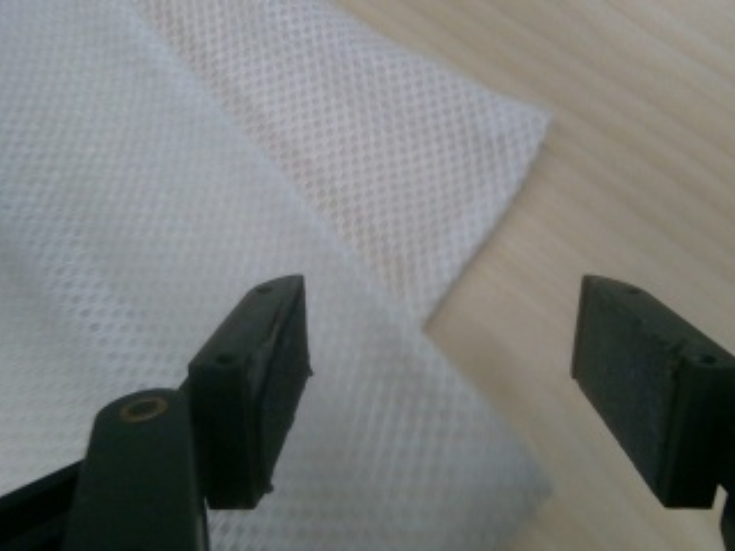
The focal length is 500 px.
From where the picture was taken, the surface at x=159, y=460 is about 6 cm away.
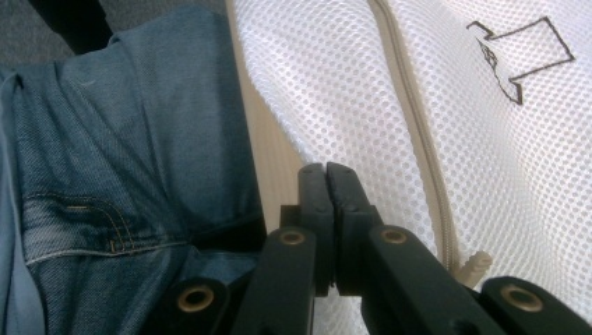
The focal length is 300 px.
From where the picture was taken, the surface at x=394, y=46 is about 15 cm away.
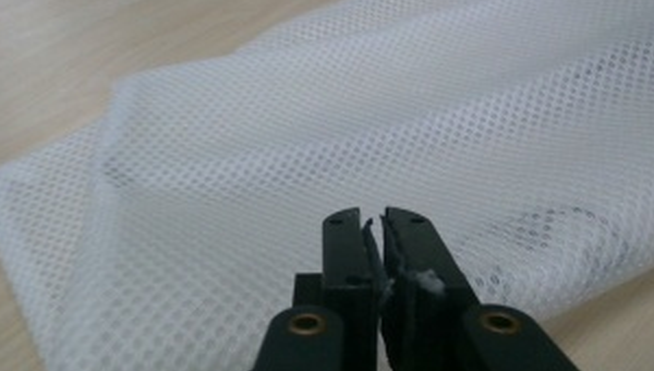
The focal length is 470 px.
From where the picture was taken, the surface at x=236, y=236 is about 18 cm away.
